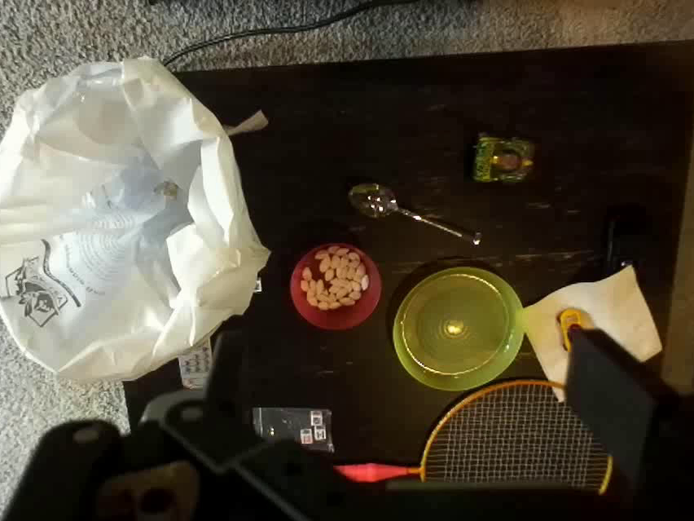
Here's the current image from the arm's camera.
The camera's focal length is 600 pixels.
Relative to the bowl at (336,320), which way is the white paper at (620,309) in the photo: right or left? Format: JSON
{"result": "right"}
To get to the green plate at (458,312), must the bowl at (336,320) move right or left in the picture? Format: JSON
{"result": "right"}
From this view, does the green plate at (458,312) appear narrower than 0.099 metres? Format: JSON
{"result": false}
